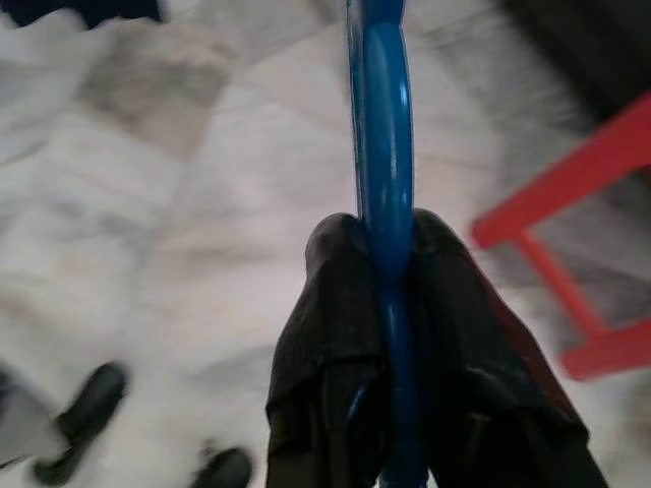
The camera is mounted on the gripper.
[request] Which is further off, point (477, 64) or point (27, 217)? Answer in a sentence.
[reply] In terms of distance to the camera, between point (477, 64) and point (27, 217) the larger belongs to point (477, 64).
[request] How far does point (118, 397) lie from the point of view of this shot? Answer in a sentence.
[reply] In this image, the depth of point (118, 397) is roughly 26.9 in.
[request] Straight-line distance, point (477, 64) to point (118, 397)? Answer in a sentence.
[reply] In the real scene, point (477, 64) and point (118, 397) are separated by 40.2 in, point to point.
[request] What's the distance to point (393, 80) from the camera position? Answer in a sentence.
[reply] The camera sees point (393, 80) at a depth of 2.8 in.
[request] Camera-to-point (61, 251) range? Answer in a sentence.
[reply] The distance from the camera to point (61, 251) is 32.1 in.
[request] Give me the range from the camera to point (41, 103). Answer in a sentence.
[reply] Looking through the camera, point (41, 103) is about 35.5 in away.
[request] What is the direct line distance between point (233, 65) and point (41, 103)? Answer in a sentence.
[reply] Point (233, 65) and point (41, 103) sit about 16.8 in from each other.
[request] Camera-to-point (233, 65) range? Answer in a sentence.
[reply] Looking through the camera, point (233, 65) is about 37.2 in away.
